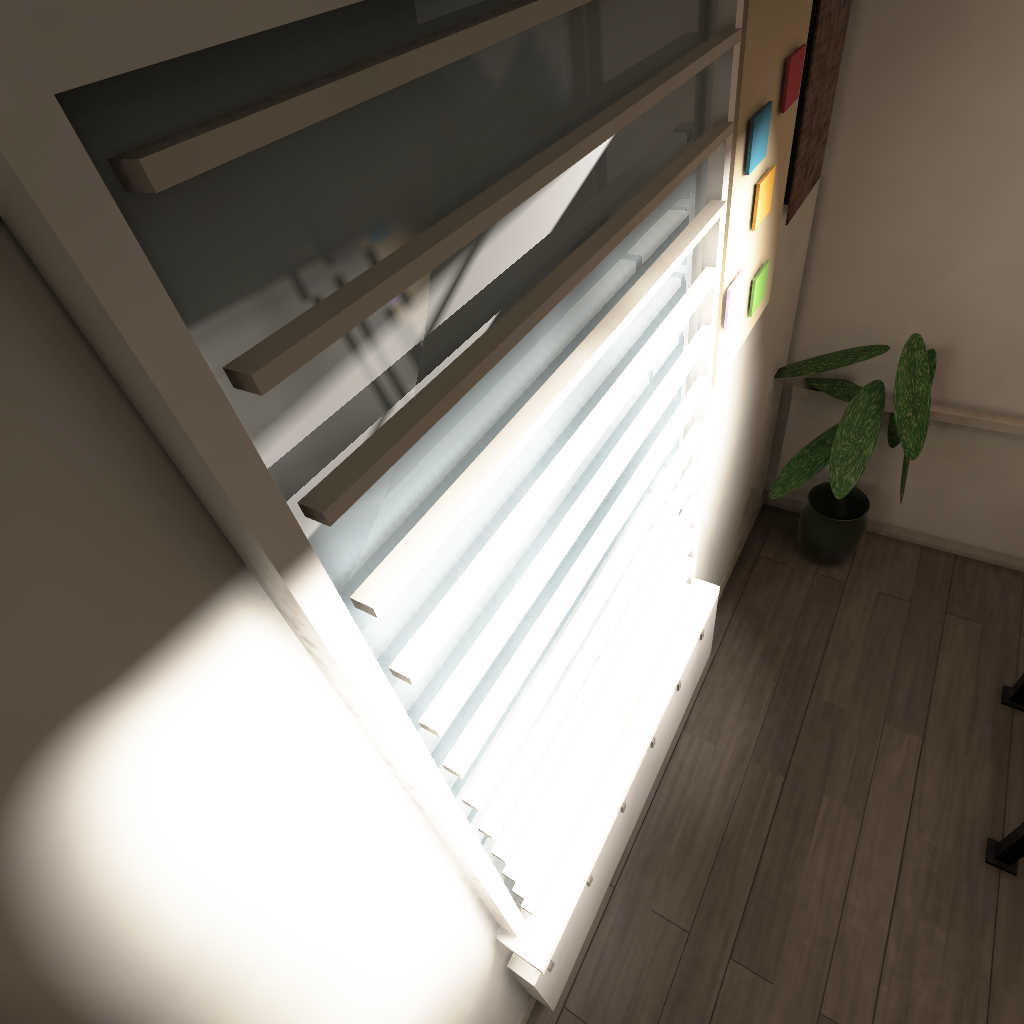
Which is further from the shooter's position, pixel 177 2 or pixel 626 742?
pixel 626 742

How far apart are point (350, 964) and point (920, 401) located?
7.619ft

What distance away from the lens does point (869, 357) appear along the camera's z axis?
2.210 metres

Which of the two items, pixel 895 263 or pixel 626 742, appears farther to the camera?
pixel 895 263

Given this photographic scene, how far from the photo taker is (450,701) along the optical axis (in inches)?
30.53

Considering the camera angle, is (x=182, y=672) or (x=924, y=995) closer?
(x=182, y=672)

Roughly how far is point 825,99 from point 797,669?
200.9cm

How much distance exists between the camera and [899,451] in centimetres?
262.8

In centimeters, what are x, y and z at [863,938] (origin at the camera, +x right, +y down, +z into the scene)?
(108.5, 131.7, 189.8)

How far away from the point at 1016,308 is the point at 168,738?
2.699 metres

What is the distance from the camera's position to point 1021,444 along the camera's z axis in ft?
7.717

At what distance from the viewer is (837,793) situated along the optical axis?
2196mm

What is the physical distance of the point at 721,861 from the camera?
210.2 centimetres

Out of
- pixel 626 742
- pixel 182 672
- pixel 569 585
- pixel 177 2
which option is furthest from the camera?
pixel 626 742

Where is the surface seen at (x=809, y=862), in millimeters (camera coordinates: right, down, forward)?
(997, 1175, 2061)

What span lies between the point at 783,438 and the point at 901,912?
1.882 m

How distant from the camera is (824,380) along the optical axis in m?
2.586

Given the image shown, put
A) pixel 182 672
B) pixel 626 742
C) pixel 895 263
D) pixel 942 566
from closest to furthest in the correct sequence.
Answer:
pixel 182 672, pixel 626 742, pixel 895 263, pixel 942 566

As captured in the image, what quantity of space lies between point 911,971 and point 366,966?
5.957ft

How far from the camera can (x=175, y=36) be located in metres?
0.321

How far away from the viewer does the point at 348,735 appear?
2.320ft

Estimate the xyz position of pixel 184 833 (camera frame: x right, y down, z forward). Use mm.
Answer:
(-288, 283, 541)

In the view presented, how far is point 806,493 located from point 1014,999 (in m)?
1.953
